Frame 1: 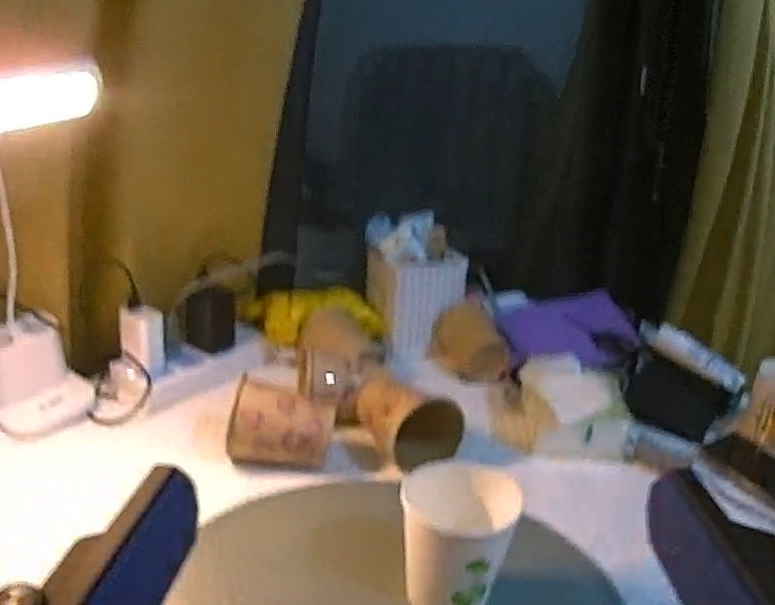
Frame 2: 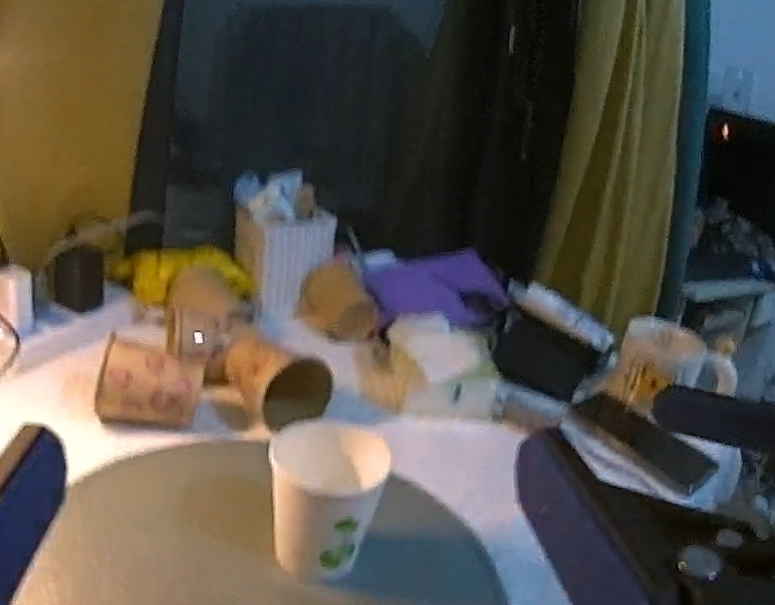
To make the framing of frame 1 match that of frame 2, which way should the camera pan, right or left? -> right
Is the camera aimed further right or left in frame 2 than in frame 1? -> right
